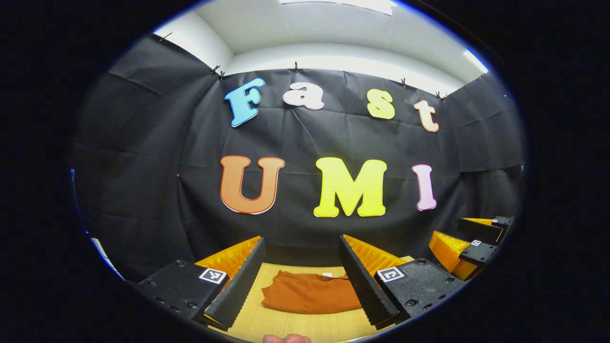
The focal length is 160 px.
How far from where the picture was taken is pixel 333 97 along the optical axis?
0.615 meters

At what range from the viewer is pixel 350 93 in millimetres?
615

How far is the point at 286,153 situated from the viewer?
57.4 centimetres

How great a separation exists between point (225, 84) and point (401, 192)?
3.519ft

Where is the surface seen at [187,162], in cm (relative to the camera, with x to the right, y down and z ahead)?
(-53.1, -6.1, 54.6)

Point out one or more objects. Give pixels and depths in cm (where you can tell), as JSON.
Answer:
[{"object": "table", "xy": [295, 326]}, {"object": "garment", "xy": [310, 297]}, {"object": "booth wall", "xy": [143, 157]}, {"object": "small white tag", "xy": [326, 274], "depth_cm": 50.8}]

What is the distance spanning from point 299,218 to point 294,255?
19.4 centimetres

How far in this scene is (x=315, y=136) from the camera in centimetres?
58.1

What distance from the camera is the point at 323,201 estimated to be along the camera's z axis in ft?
1.769

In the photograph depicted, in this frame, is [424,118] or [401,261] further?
[424,118]

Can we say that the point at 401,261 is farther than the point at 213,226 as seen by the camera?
No

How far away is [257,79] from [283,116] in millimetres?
321

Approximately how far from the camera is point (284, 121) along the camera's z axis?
596 mm

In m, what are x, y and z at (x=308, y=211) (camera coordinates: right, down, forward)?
(0.015, 0.153, 0.536)

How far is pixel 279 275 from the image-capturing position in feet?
1.618

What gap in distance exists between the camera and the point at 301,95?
0.610 meters

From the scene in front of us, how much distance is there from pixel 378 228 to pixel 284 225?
364 mm
